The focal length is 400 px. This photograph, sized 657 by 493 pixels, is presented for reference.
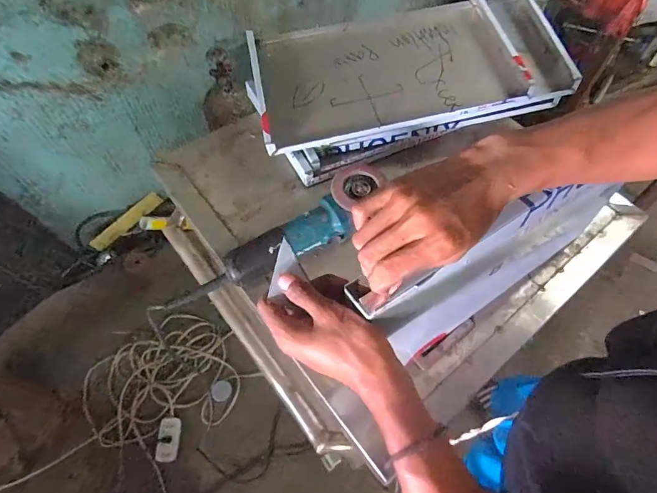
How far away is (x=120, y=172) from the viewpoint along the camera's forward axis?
1.352 metres

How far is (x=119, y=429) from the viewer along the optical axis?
4.110 ft

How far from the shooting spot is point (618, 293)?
141.7 centimetres

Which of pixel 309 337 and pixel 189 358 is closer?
pixel 309 337

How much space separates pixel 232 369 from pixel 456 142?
1.011m

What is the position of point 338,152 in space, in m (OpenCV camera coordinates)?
(0.021, -0.182, 0.769)

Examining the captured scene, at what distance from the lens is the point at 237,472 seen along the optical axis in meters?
1.201

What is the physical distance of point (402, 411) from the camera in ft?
1.022

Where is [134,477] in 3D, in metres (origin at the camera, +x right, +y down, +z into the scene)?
(-0.544, 0.655, 1.177)

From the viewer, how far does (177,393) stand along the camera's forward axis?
130.5cm

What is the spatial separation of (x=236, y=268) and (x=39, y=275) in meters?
1.138

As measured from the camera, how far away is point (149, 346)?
136.8 centimetres

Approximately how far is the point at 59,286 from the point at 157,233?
0.360m

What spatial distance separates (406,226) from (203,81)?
1.156 m

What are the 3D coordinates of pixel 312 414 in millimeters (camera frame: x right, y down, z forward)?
(-23, 267, 638)

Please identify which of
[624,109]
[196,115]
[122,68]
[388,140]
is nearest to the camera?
[624,109]

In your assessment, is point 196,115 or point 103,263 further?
point 103,263

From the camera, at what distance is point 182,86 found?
1.238m

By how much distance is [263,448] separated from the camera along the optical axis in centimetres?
125.5

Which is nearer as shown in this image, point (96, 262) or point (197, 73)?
point (197, 73)

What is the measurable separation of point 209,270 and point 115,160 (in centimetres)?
77.1

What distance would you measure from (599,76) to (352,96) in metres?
1.419

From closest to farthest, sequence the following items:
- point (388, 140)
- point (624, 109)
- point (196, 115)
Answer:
point (624, 109)
point (388, 140)
point (196, 115)
